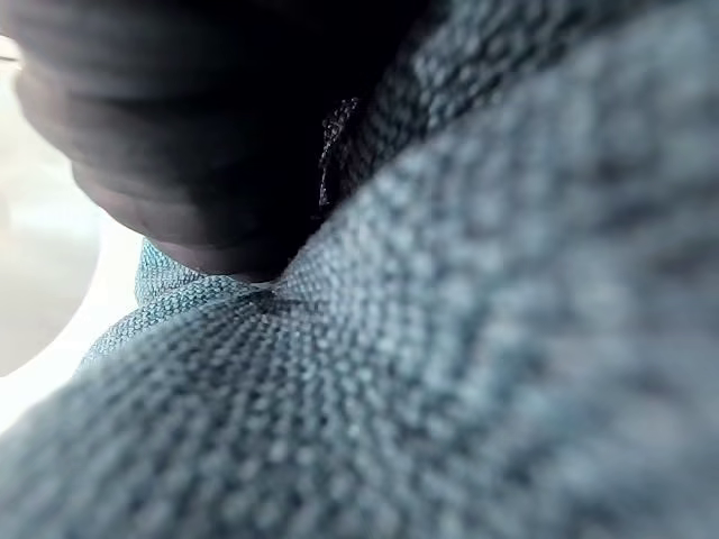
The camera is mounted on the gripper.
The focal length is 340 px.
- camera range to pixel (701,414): 0.020 meters
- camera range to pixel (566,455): 0.028 meters
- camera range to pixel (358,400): 0.043 meters
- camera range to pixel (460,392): 0.042 meters
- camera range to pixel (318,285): 0.066 meters
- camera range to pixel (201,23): 0.039 meters
